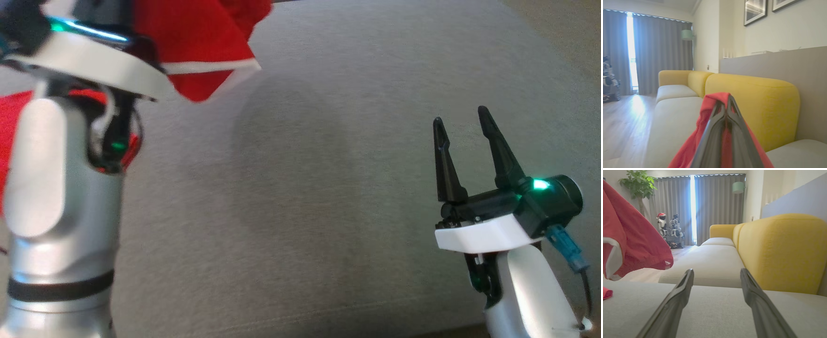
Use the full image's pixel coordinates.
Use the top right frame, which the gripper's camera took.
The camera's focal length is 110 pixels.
Prompt: Please estimate how far the wood floor @ (x=634, y=102) lies from pixel (x=695, y=23).
Options: 5.01 m | 2.46 m
Response: 2.46 m

Prompt: whether pixel (x=673, y=91) is farther from the viewer than the wood floor @ (x=634, y=102)
Options: Yes | No
Response: No

Prompt: What distance separates pixel (x=695, y=23) from the camera?
Options: 1.62 m | 3.20 m
Response: 3.20 m

Prompt: Please report the distance between the lens and pixel (x=754, y=46).
Options: 1.51 m | 0.72 m | 3.16 m | 6.63 m
Response: 1.51 m

Prompt: How far into the scene is pixel (x=614, y=99), counting from the camera?
Options: 0.70 m | 4.90 m | 2.56 m | 1.34 m
Response: 2.56 m

Prompt: Measured from the camera, is pixel (x=786, y=17) farther than pixel (x=761, y=5)?
Options: No | Yes
Response: No

Prompt: depth of pixel (x=629, y=30)
Options: 3.02 m | 2.13 m
Response: 3.02 m

